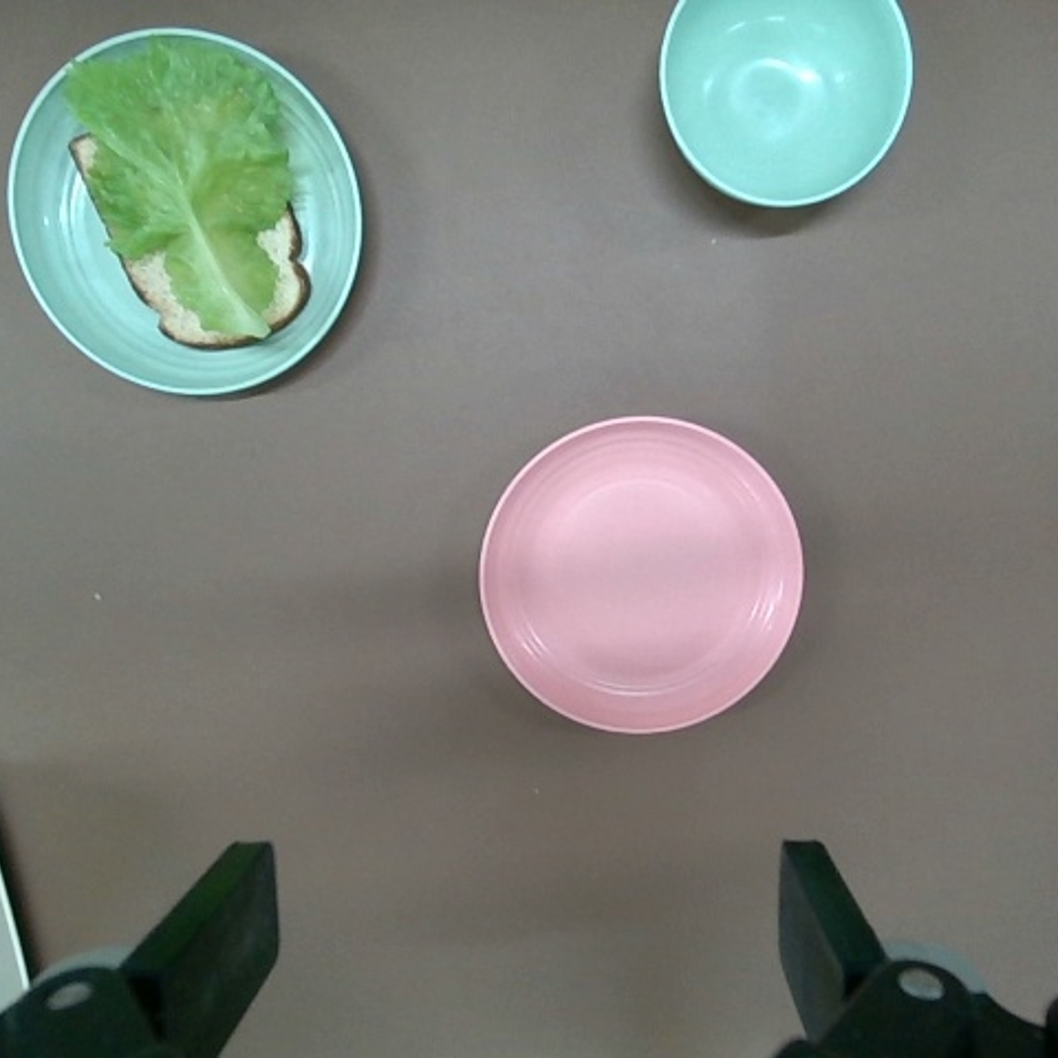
the pink plate seen at 644,552, width
In cm, please.
19.6 cm
Kindly provide the distance between the pink plate seen at 644,552 and the blue plate seen at 785,93. In cm, please.
28.1 cm
Give the depth of the blue plate seen at 785,93 relative to the camera. In cm, please.
48.9 cm
